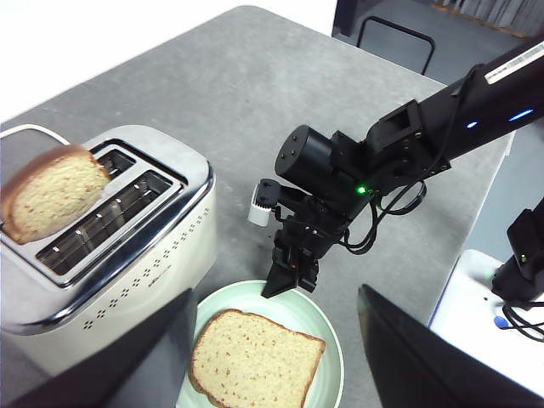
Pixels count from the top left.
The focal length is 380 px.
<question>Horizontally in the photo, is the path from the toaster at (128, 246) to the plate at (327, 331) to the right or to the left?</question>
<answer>right</answer>
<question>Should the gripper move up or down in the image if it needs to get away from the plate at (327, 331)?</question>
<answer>up</answer>
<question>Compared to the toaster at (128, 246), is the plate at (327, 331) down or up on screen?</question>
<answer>down</answer>
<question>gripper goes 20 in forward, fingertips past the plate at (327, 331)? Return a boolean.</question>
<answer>true</answer>
